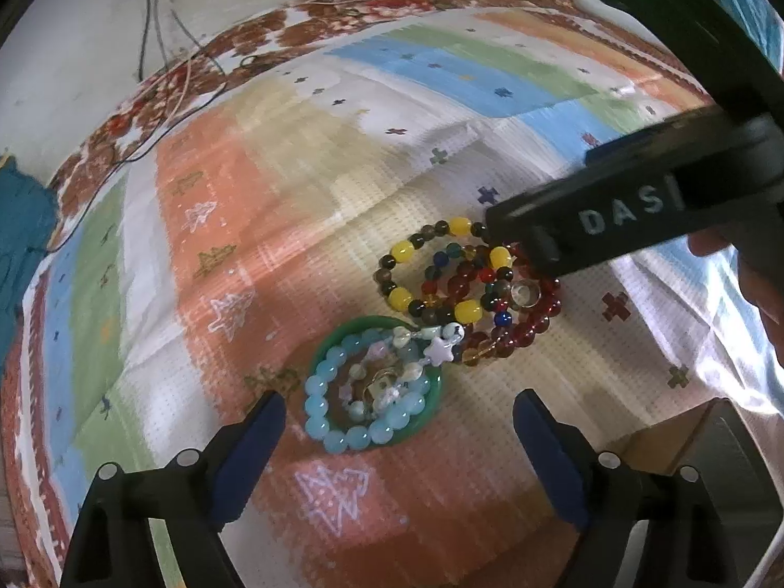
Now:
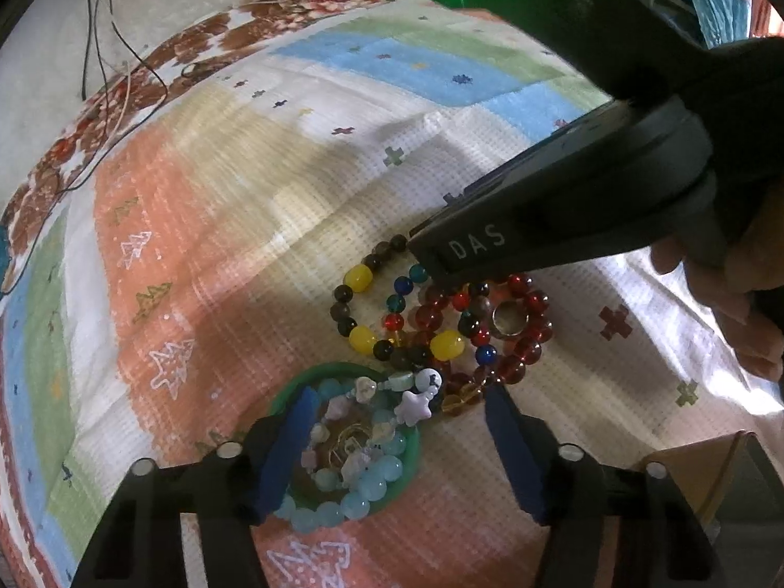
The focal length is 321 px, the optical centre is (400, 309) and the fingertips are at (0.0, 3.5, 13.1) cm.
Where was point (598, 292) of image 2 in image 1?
[603, 280]
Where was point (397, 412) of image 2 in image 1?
[426, 353]
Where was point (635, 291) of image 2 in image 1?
[637, 285]
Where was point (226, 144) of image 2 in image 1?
[289, 133]
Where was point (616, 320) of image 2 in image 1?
[617, 304]
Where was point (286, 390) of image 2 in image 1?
[333, 334]
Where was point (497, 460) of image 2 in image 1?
[507, 411]
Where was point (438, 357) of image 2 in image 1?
[462, 316]
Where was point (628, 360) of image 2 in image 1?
[625, 340]
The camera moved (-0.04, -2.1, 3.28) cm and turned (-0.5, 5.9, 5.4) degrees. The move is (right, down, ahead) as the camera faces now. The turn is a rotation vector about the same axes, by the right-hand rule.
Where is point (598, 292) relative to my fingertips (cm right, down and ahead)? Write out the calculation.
In image 1: (603, 280)
Lens distortion: too large to triangulate
Depth by eye ≈ 14.7 cm
Right of the camera ≈ 10.6 cm
Down from the camera ≈ -0.9 cm
From the fingertips = (right, down, depth) − fingertips = (10.6, -0.9, 14.7) − (0.0, 3.5, 13.1) = (10.6, -4.4, 1.6) cm
Between the fingers? no
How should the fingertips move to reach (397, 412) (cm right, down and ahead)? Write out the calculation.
In image 1: (426, 353)
Lens distortion: small
Without the rotation = (426, 353) rotated by (0.5, -5.9, -5.4) degrees = (397, 349)
Disparity in y = 349 − 412 = -63 px
Pixels from centre = 349 − 309 = 40 px
Depth = (focal length × move down − pixels from centre × move ahead) ÷ disparity = (321 × (-2.1) − 40 × 3.28) ÷ (-63) = (-674.1 − 131.2) ÷ (-63) = -805.3 ÷ (-63) = 12.8 cm
Right of the camera = (x − centre x) × depth ÷ focal length = (397 − 400) × 12.8 ÷ 321 = -0.1 cm
Down from the camera = (y − centre y) × depth ÷ focal length = (412 − 309) × 12.8 ÷ 321 = 4.1 cm
From the fingertips = (right, down, depth) − fingertips = (-0.1, 4.1, 12.8) − (0.0, 3.5, 13.1) = (-0.1, 0.6, -0.3) cm
Between the fingers? yes
